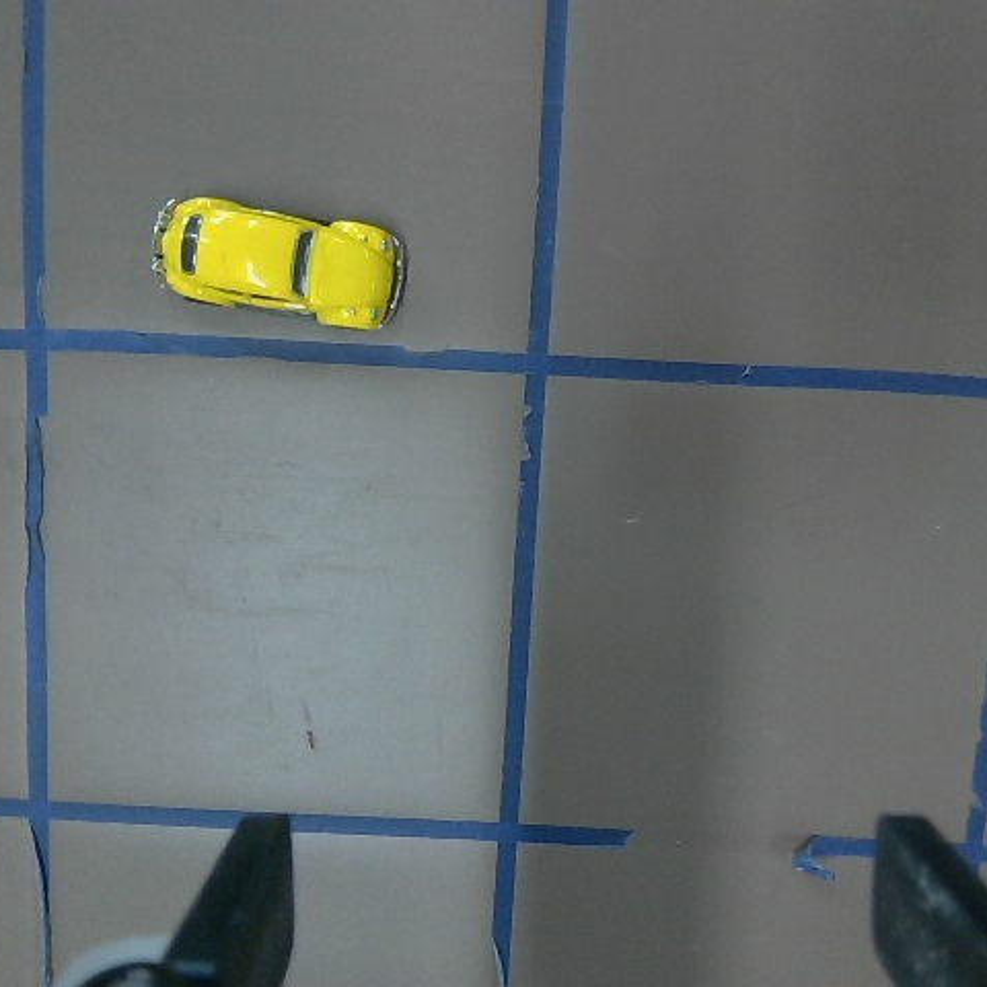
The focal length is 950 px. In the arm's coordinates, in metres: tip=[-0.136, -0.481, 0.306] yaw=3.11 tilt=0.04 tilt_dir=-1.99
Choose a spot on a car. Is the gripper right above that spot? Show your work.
Car: pixel (223, 251)
Where the gripper would land: (522, 563)
Error right in the picture ≈ -0.130 m
Error up in the picture ≈ 0.147 m
Picture right, in the arm's axes = (cos(yaw), sin(yaw)) = (cos(3.11), sin(3.11)) = (-1.000, 0.032)
Picture up, in the arm's axes = (-sin(yaw), cos(yaw)) = (-0.032, -1.000)
Move = error right × picture right + error up × picture up = -0.130 × (-1.000, 0.032) + 0.147 × (-0.032, -1.000) = (0.125, -0.151) m
New position = tip + move = (-0.136, -0.481) + (0.125, -0.151) = (-0.011, -0.632) m
Distance to move = √(0.125² + (-0.151)²) = 0.196 m
Lined up (within 0.02 m)? 0.196 ≥ 0.02, so no
